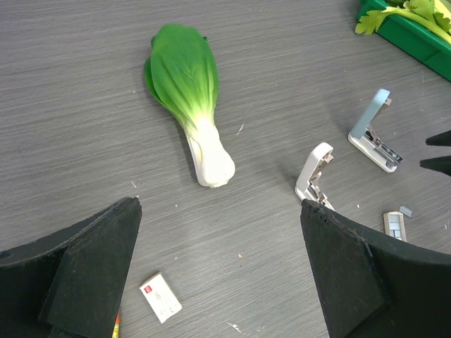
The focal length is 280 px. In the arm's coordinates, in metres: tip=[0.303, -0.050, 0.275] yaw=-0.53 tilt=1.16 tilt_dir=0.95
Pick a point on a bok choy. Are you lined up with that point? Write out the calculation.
Bok choy: at (180, 72)
Going straight down, the gripper lands at: (183, 232)
Gap right in the image ≈ -0.018 m
Gap up in the image ≈ 0.209 m
Image right, in the arm's axes = (cos(yaw), sin(yaw)) = (cos(-0.53), sin(-0.53)) = (0.863, -0.506)
Image up, in the arm's axes = (-sin(yaw), cos(yaw)) = (0.506, 0.863)
Move = gap right × image right + gap up × image up = -0.018 × (0.863, -0.506) + 0.209 × (0.506, 0.863) = (0.090, 0.189) m
Target = tip + move = (0.303, -0.050) + (0.090, 0.189) = (0.393, 0.139) m
Length of the move = √(0.090² + 0.189²) = 0.209 m
Lined up (within 0.02 m)? 0.209 ≥ 0.02, so no
